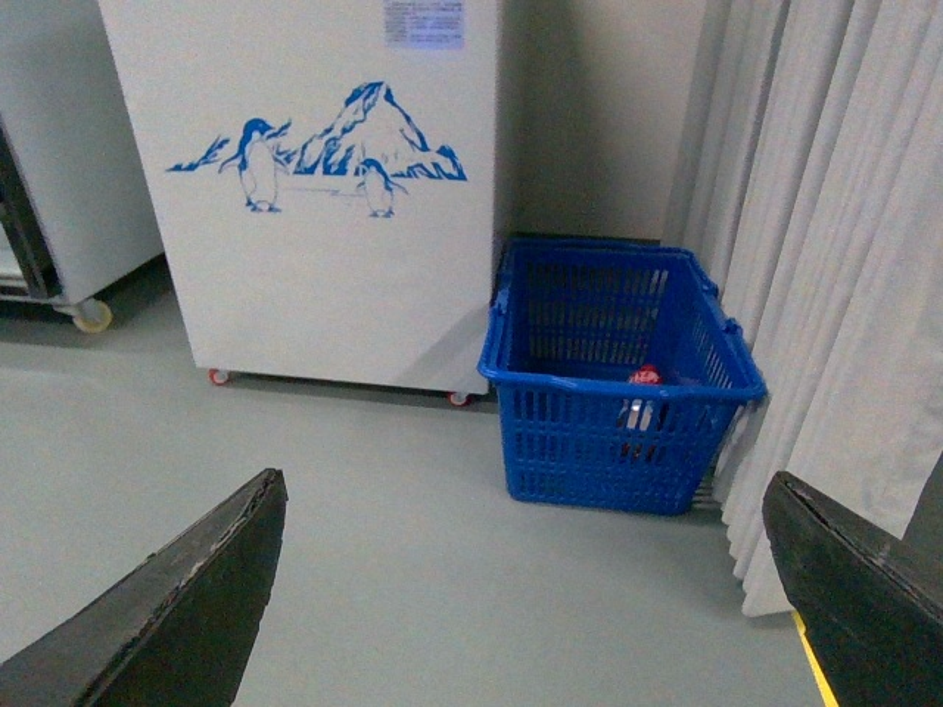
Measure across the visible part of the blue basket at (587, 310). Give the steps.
Actual size ≈ 32.8 cm
Edges: (481, 362), (765, 389)
Size in pixels = sqrt((765 - 481)^2 + (389 - 362)^2) = 285 px
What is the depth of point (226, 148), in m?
0.80
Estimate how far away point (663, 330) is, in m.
1.03
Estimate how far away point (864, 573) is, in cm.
7.8
